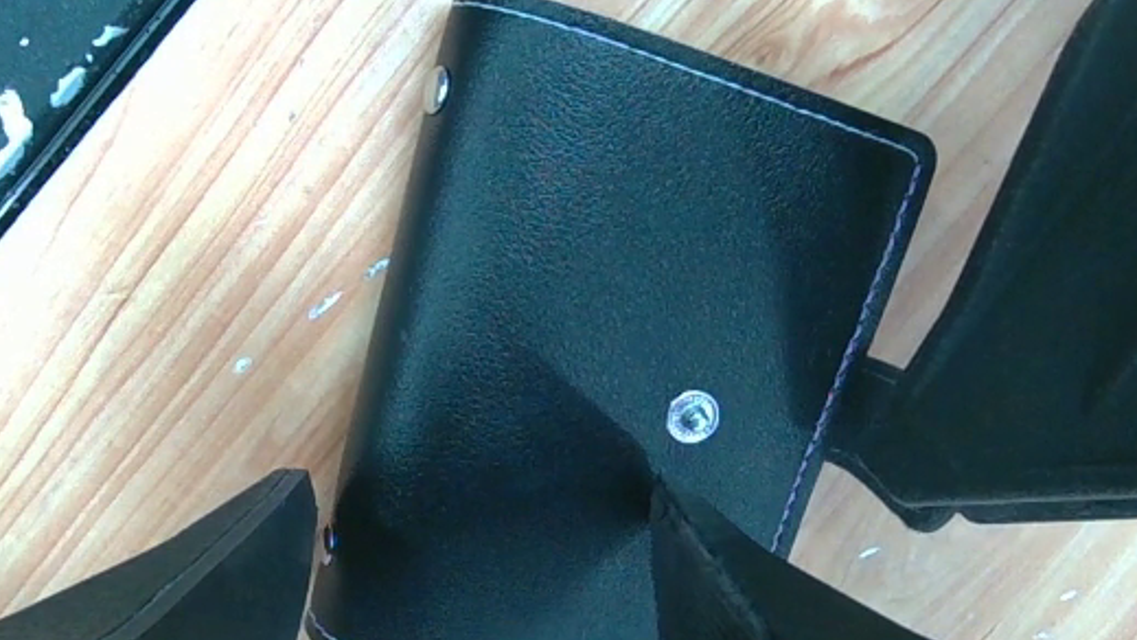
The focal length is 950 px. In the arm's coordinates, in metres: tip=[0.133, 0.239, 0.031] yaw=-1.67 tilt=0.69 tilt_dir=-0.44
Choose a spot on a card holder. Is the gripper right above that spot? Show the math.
Card holder: pixel (662, 209)
Where the gripper would land: (470, 493)
Offset right in the picture ≈ 0.027 m
Offset up in the picture ≈ 0.044 m
Picture right, in the arm's axes = (cos(yaw), sin(yaw)) = (cos(-1.67), sin(-1.67)) = (-0.099, -0.995)
Picture up, in the arm's axes = (-sin(yaw), cos(yaw)) = (0.995, -0.099)
Move = offset right × picture right + offset up × picture up = 0.027 × (-0.099, -0.995) + 0.044 × (0.995, -0.099) = (0.041, -0.031) m
Goal = tip + move = (0.133, 0.239) + (0.041, -0.031) = (0.174, 0.208) m
Distance to move = √(0.041² + (-0.031)²) = 0.051 m
Lined up (within 0.02 m)? 0.051 ≥ 0.02, so no
